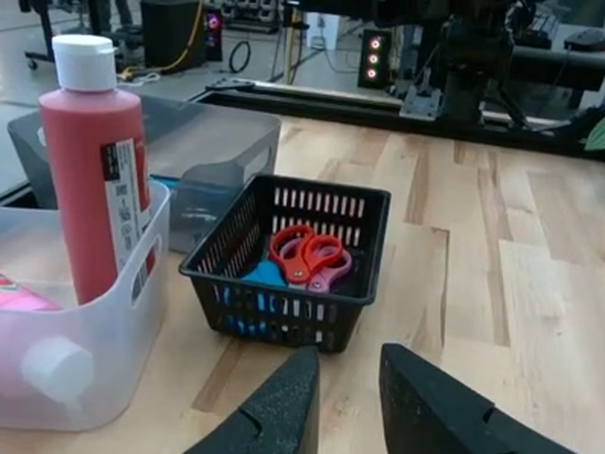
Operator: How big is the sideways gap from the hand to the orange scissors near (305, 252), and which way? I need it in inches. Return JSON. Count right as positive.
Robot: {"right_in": -0.4}
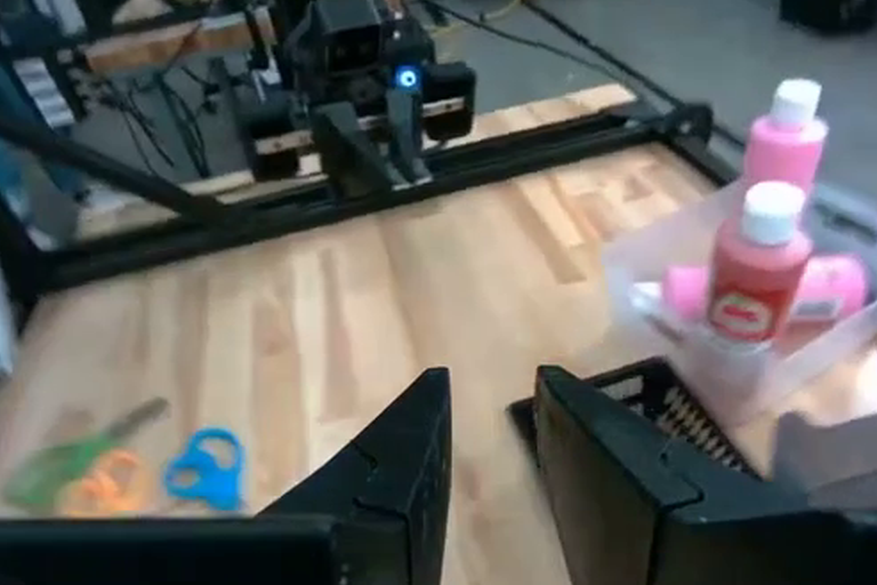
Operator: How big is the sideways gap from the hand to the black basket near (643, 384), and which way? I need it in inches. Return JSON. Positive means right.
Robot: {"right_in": 4.5}
